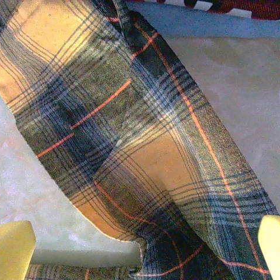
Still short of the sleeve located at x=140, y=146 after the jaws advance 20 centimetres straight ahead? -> No
